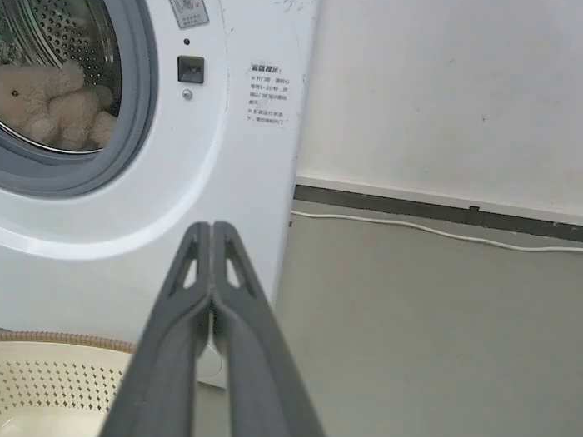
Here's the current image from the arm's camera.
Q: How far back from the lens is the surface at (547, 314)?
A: Looking through the camera, the surface at (547, 314) is about 839 mm away.
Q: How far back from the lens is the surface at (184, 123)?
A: Looking through the camera, the surface at (184, 123) is about 358 mm away.
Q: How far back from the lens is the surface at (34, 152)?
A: Looking through the camera, the surface at (34, 152) is about 478 mm away.
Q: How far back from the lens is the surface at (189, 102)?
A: Looking through the camera, the surface at (189, 102) is about 346 mm away.
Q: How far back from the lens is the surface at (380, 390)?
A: Looking through the camera, the surface at (380, 390) is about 666 mm away.
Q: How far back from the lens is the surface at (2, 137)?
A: Looking through the camera, the surface at (2, 137) is about 464 mm away.
